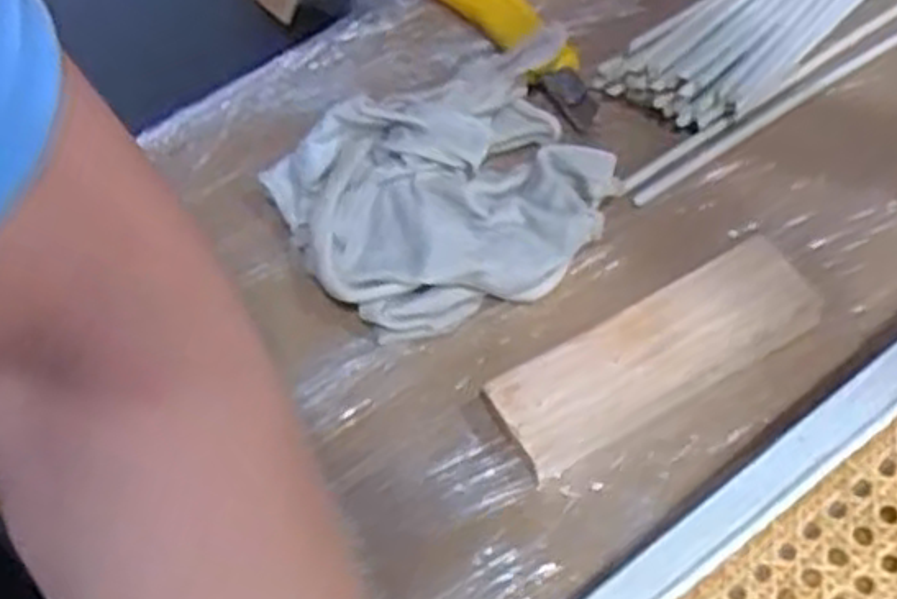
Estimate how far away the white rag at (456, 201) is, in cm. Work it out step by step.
Edges: (305, 266), (616, 158)
Physical size ≈ 18.2 cm
Size in pixels = √((616 − 305)² + (266 − 158)²) = 329 px
Focal length ≈ 1100 px
Depth = focal length × physical size / size in pixels = 1100 × 18.2 / 329 = 60.9 cm
